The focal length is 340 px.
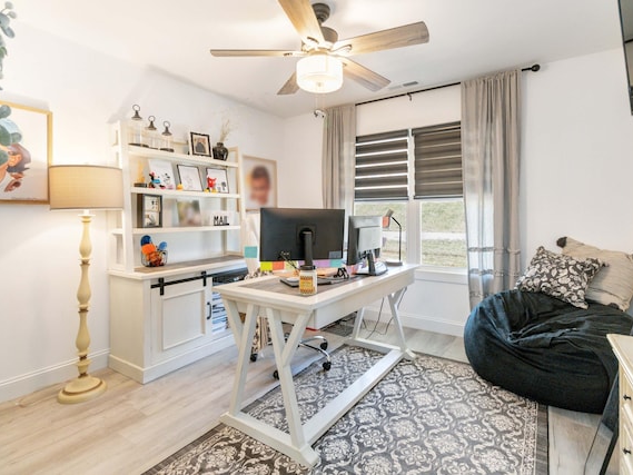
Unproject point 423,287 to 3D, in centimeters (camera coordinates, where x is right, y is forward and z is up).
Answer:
(116, 366, -54)

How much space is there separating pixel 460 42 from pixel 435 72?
0.55 m

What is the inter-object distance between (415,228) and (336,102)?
1755 millimetres

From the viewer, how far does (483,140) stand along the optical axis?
10.4 ft

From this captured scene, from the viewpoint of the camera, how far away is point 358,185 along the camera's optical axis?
4.06 meters

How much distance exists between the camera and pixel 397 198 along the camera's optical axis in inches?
150

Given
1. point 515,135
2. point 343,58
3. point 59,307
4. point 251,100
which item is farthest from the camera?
point 251,100

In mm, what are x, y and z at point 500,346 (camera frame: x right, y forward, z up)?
(1266, 2320, -751)

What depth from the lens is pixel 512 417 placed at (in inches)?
80.4

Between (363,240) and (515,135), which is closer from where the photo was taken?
(363,240)

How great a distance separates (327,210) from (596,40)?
8.23ft

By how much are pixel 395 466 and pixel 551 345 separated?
128 cm

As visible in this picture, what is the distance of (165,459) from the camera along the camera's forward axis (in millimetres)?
1746

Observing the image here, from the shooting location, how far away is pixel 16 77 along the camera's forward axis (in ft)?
7.52

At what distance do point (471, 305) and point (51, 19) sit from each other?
405cm

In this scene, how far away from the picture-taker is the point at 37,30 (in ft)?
7.78

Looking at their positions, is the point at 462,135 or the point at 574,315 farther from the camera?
the point at 462,135

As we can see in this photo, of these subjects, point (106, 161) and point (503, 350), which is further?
point (106, 161)

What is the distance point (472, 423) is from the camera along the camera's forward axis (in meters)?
2.01

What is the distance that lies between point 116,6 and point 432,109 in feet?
9.41

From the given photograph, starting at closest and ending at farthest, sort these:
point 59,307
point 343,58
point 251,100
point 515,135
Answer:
point 343,58 < point 59,307 < point 515,135 < point 251,100

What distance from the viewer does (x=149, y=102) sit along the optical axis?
3.04 m

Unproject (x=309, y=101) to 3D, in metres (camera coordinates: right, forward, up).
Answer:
(-0.08, 3.96, 1.60)
